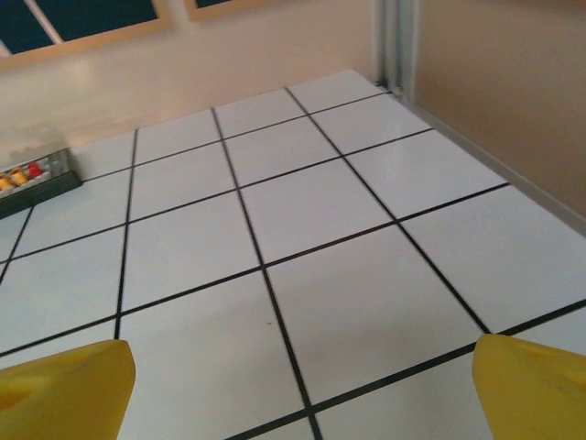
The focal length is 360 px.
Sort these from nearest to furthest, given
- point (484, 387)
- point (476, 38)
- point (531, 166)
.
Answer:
point (484, 387) → point (531, 166) → point (476, 38)

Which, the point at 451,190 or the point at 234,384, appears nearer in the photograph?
the point at 234,384

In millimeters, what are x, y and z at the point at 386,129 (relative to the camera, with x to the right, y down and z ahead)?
(94, -94, 359)

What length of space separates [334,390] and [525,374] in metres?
0.122

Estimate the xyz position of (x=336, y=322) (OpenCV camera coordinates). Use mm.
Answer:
(25, 57, 209)

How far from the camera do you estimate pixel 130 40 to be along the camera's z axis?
1.315 ft

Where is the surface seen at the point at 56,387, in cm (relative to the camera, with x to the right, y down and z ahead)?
(-4.5, 3.1, 6.8)

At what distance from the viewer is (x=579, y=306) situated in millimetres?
193

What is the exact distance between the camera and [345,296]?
220mm

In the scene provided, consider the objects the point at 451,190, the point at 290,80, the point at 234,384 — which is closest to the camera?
the point at 234,384

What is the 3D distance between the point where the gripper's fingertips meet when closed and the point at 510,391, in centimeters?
4.8

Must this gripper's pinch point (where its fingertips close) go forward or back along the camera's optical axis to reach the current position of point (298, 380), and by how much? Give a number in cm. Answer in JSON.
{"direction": "forward", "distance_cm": 9.3}

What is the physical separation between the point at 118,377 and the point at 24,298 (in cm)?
23.3

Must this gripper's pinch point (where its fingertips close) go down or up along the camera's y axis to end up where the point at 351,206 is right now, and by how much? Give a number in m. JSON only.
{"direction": "up", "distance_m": 0.048}

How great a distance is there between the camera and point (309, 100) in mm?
439

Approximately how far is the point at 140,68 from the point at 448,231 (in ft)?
1.253

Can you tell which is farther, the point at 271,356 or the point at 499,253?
the point at 499,253

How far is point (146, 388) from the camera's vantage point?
0.196 meters

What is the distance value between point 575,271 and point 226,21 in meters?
0.413

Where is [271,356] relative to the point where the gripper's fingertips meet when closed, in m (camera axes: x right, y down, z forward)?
(-0.014, 0.038, 0.106)

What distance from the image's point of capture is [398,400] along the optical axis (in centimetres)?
17.1

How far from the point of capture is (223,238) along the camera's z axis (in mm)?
276

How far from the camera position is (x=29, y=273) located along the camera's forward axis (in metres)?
0.282

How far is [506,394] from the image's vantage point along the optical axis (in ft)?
0.260

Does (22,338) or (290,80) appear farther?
(290,80)

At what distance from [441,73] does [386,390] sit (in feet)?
1.203

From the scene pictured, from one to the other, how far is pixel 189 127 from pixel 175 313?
0.272 metres
